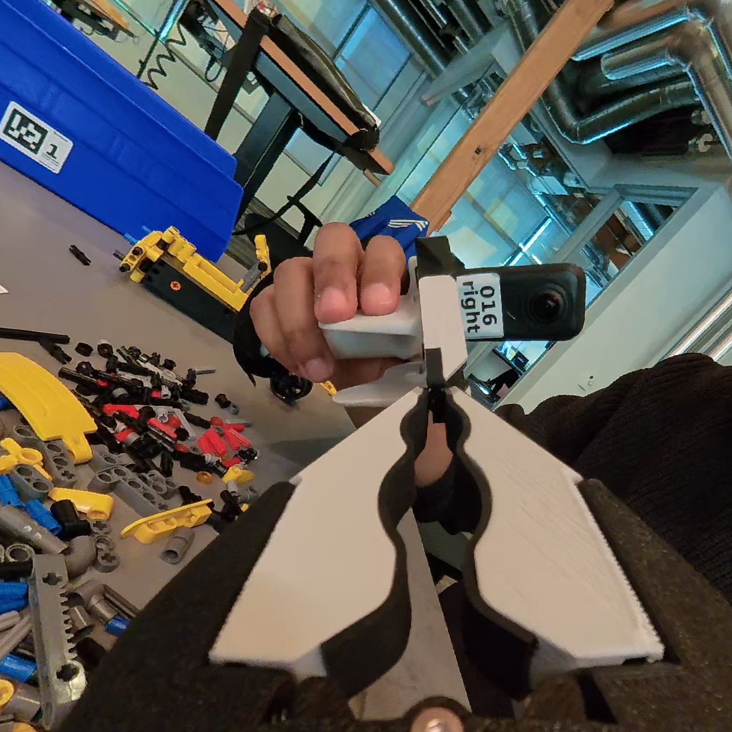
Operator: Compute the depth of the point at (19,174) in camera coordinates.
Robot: 0.455 meters
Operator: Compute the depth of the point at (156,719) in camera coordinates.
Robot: 0.055 meters
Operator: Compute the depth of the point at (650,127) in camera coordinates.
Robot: 3.634 meters
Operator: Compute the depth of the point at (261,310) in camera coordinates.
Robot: 0.262 meters
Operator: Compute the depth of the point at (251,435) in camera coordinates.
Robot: 0.332 meters
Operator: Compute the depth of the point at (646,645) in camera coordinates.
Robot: 0.054 meters
